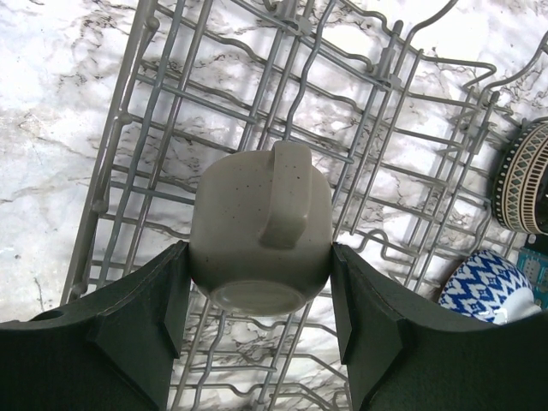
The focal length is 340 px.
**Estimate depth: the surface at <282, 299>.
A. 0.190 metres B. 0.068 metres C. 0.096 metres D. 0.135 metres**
D. 0.135 metres

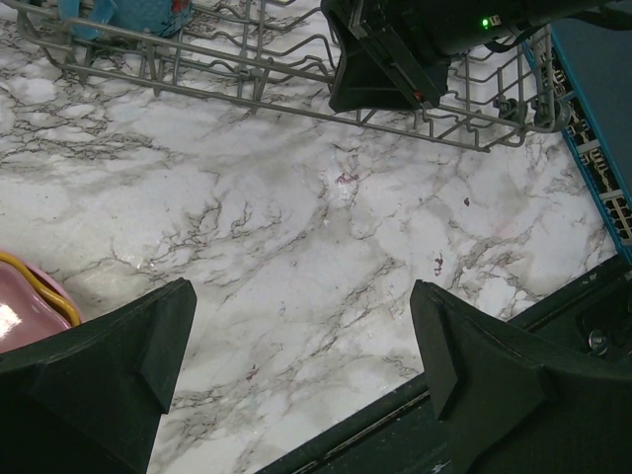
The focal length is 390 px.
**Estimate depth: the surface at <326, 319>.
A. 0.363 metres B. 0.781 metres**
A. 0.363 metres

